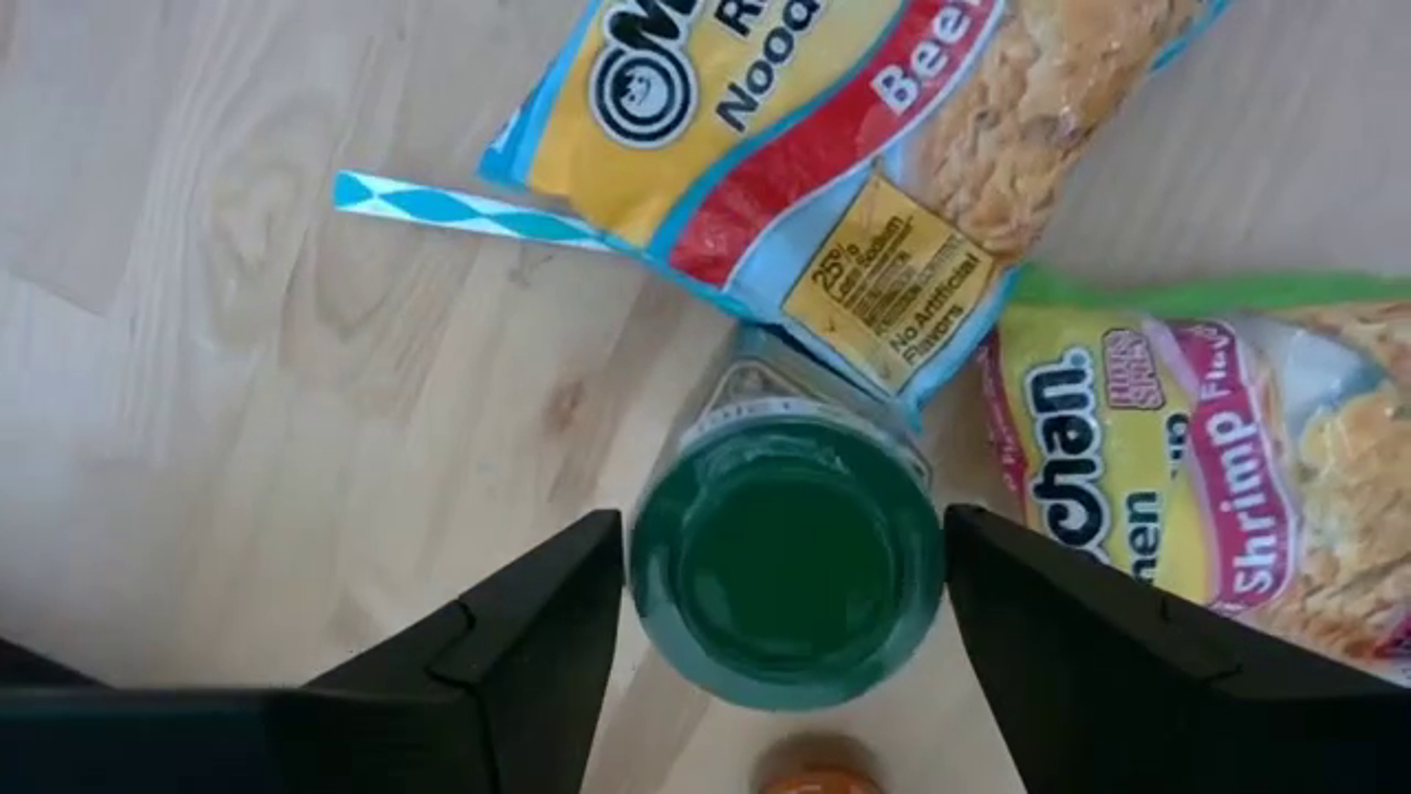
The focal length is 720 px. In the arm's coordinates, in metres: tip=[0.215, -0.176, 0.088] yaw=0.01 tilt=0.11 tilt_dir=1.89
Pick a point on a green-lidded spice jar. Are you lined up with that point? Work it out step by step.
Green-lidded spice jar: at (788, 561)
Where the gripper would land: (777, 528)
Gap right in the image ~ 0.000 m
Gap up in the image ~ 0.004 m
Image right, in the arm's axes = (cos(yaw), sin(yaw)) = (cos(0.01), sin(0.01)) = (1.000, 0.010)
Image up, in the arm's axes = (-sin(yaw), cos(yaw)) = (-0.010, 1.000)
Move = gap right * image right + gap up * image up = 0.000 * (1.000, 0.010) + 0.004 * (-0.010, 1.000) = (0.000, 0.004) m
New position = tip + move = (0.215, -0.176) + (0.000, 0.004) = (0.215, -0.172) m
Distance to move = sqrt(0.000**2 + 0.004**2) = 0.004 m
Lined up (within 0.02 m)? 0.004 < 0.02, so yes
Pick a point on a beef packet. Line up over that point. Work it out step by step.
Beef packet: at (885, 133)
Where the gripper would land: (777, 528)
Gap right in the image ~ 0.023 m
Gap up in the image ~ 0.063 m
Image right, in the arm's axes = (cos(yaw), sin(yaw)) = (cos(0.01), sin(0.01)) = (1.000, 0.010)
Image up, in the arm's axes = (-sin(yaw), cos(yaw)) = (-0.010, 1.000)
Move = gap right * image right + gap up * image up = 0.023 * (1.000, 0.010) + 0.063 * (-0.010, 1.000) = (0.022, 0.063) m
New position = tip + move = (0.215, -0.176) + (0.022, 0.063) = (0.237, -0.113) m
Distance to move = sqrt(0.022**2 + 0.063**2) = 0.067 m
Lined up before moving (within 0.02 m)? 0.067 >= 0.02, so no
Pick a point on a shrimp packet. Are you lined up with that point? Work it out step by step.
Shrimp packet: at (1204, 497)
Where the gripper would land: (777, 528)
Gap right in the image ~ 0.091 m
Gap up in the image ~ -0.010 m (measured in the arm's xy plane; from this camera angle, the point appears above the landing spot)
Image right, in the arm's axes = (cos(yaw), sin(yaw)) = (cos(0.01), sin(0.01)) = (1.000, 0.010)
Image up, in the arm's axes = (-sin(yaw), cos(yaw)) = (-0.010, 1.000)
Move = gap right * image right + gap up * image up = 0.091 * (1.000, 0.010) + (-0.010) * (-0.010, 1.000) = (0.091, -0.009) m
New position = tip + move = (0.215, -0.176) + (0.091, -0.009) = (0.306, -0.185) m
Distance to move = sqrt(0.091**2 + (-0.009)**2) = 0.091 m
Lined up (within 0.02 m)? 0.091 >= 0.02, so no
